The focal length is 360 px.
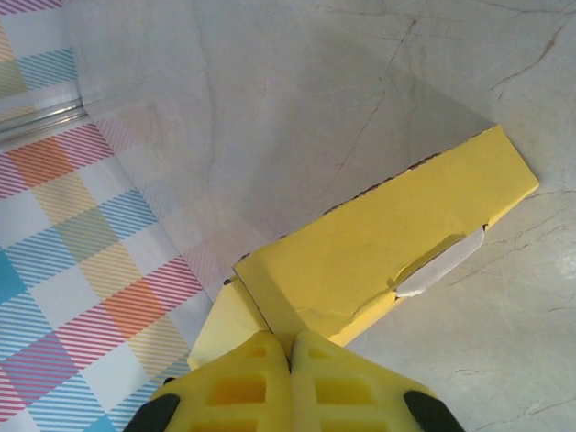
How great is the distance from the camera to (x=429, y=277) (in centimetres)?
11.1

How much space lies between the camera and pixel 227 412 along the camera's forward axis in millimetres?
59

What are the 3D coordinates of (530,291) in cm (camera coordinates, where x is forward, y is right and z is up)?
(17.7, 12.0, -3.7)

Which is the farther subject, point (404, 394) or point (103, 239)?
point (103, 239)

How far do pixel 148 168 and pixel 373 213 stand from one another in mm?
539

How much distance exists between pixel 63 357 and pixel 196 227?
36.3 centimetres

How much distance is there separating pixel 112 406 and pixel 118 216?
0.36 m

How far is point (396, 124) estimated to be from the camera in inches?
7.46

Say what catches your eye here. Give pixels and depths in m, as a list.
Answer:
- paper box [391, 235]: 0.111 m

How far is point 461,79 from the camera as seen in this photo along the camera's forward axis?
15.4 centimetres

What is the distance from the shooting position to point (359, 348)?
0.34 metres

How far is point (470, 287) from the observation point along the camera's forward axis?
0.671 ft

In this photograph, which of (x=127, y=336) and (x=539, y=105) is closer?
(x=539, y=105)

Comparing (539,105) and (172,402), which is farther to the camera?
(539,105)

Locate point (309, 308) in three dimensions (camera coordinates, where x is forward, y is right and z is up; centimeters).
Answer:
(9.4, 0.6, -2.4)

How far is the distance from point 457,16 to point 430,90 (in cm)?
3.2

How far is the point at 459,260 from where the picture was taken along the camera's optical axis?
0.388 ft

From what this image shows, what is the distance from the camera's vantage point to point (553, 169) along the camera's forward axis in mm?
144
